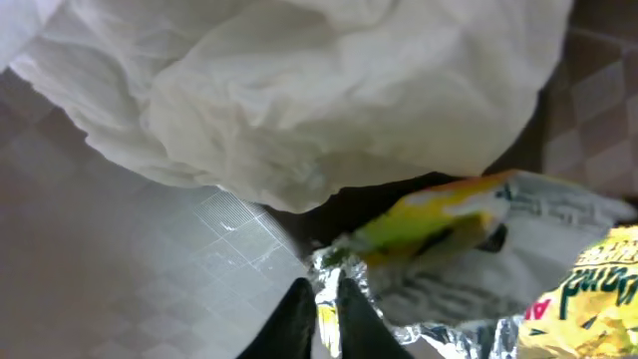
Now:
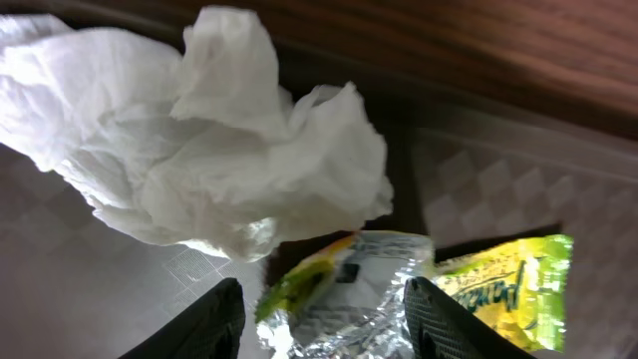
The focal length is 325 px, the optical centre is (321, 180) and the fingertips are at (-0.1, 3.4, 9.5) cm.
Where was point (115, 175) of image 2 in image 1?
[107, 83]
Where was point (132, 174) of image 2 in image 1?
[133, 83]
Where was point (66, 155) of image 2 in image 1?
[22, 45]
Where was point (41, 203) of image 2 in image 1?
[30, 127]
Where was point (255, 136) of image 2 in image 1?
[321, 17]
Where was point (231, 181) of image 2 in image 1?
[278, 92]
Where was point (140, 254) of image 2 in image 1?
[161, 195]
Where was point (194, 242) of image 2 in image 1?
[226, 185]
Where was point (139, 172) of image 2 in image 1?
[141, 80]
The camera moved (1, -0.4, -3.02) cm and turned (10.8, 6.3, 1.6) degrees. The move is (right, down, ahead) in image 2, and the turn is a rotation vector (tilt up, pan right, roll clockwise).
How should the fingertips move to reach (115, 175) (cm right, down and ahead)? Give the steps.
In image 1: (107, 83)
Lens distortion: small
Corrected for the turn = (107, 83) rotated by (-10.8, -6.3, -1.6) degrees = (59, 148)
Disparity in x = 59 - 115 = -56 px
Pixels from centre = 59 - 321 = -262 px
Depth = (focal length × move right - pixels from centre × move ahead) / disparity = (325 × 1 - (-262) × (-3.02)) / (-56) = (325 - 791.24) / (-56) = -466.24 / (-56) = 8.3 cm
Right of the camera = (x - centre x) × depth / focal length = (115 - 321) × 8.3 / 325 = -5.3 cm
Down from the camera = (y - centre y) × depth / focal length = (175 - 180) × 8.3 / 325 = -0.1 cm
Offset = (right, down, depth) - fingertips = (-5.3, -0.1, 8.3) - (-0.1, 3.4, 9.5) = (-5.2, -3.5, -1.2) cm
Is that point where the fingertips would close? no
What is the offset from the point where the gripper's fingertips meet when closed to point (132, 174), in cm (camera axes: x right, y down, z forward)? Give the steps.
In image 1: (133, 83)
Lens distortion: small
Corrected for the turn = (133, 83) rotated by (-10.8, -6.3, -1.6) degrees = (88, 148)
Disparity in x = 88 - 132 = -44 px
Pixels from centre = 88 - 321 = -233 px
Depth = (focal length × move right - pixels from centre × move ahead) / disparity = (325 × 1 - (-233) × (-3.02)) / (-44) = (325 - 703.66) / (-44) = -378.66 / (-44) = 8.6 cm
Right of the camera = (x - centre x) × depth / focal length = (132 - 321) × 8.6 / 325 = -5.0 cm
Down from the camera = (y - centre y) × depth / focal length = (174 - 180) × 8.6 / 325 = -0.2 cm
Offset = (right, down, depth) - fingertips = (-5.0, -0.2, 8.6) - (-0.1, 3.4, 9.5) = (-4.9, -3.6, -0.9) cm
Is that point where the fingertips would close? no
